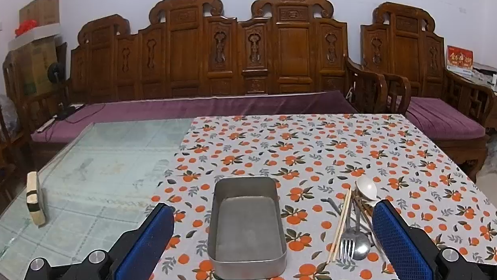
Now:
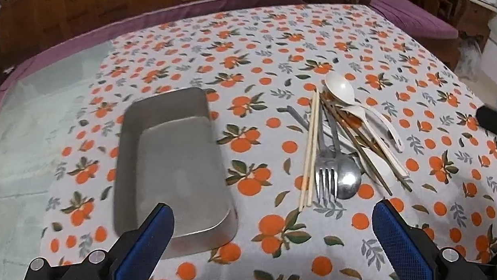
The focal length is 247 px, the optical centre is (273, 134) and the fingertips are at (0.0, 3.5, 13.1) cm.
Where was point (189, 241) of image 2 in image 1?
[251, 271]
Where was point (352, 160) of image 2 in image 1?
[366, 237]
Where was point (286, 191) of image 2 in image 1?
[320, 251]
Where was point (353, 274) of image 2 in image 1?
out of view
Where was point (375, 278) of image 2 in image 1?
out of view
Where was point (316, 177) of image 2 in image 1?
[340, 244]
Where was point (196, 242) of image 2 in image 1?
[256, 272]
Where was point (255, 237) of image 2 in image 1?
[295, 275]
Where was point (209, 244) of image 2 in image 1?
[265, 275]
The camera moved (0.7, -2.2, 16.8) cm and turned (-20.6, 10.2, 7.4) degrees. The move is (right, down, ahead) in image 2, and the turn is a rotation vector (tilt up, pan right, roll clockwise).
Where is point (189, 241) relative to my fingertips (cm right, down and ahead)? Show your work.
Same point in image 1: (251, 271)
Lens distortion: too large to triangulate
Depth by eye ~ 20.4 cm
Right of the camera ~ -7.8 cm
Down from the camera ~ 9.9 cm
From the fingertips = (right, down, depth) - fingertips = (-7.8, 9.9, 20.4) - (0.0, 3.5, 13.1) = (-7.8, 6.4, 7.3) cm
Would the fingertips close on that exact spot? no
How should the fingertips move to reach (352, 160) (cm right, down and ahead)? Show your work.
Same point in image 1: (366, 237)
Lens distortion: too large to triangulate
Depth by eye ~ 30.0 cm
Right of the camera ~ 10.0 cm
Down from the camera ~ 3.3 cm
From the fingertips = (right, down, depth) - fingertips = (10.0, 3.3, 30.0) - (0.0, 3.5, 13.1) = (10.0, -0.2, 16.9) cm
Would the fingertips close on that exact spot? no
